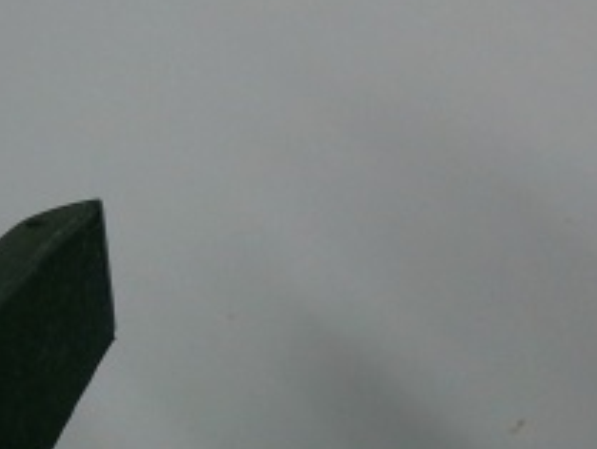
Question: Let me know the depth of the point at (69, 384).
[A] 44 centimeters [B] 8 centimeters [C] 26 centimeters [D] 15 centimeters
Answer: B

Question: Estimate depth: the point at (432, 344).
[A] 37 centimeters [B] 11 centimeters [C] 16 centimeters [D] 24 centimeters
Answer: C

Question: I need to know which is nearer the camera, the point at (244, 167) or the point at (18, 301).
[A] the point at (18, 301) [B] the point at (244, 167)
Answer: A

Question: distance from camera to the point at (255, 135)?
[A] 72 centimeters [B] 37 centimeters [C] 140 centimeters [D] 19 centimeters
Answer: D

Question: Need depth of the point at (361, 304) from the camera.
[A] 9 centimeters [B] 16 centimeters
Answer: B

Question: Guess how far the point at (272, 250) is from the lens.
[A] 17 centimeters [B] 10 centimeters
Answer: A

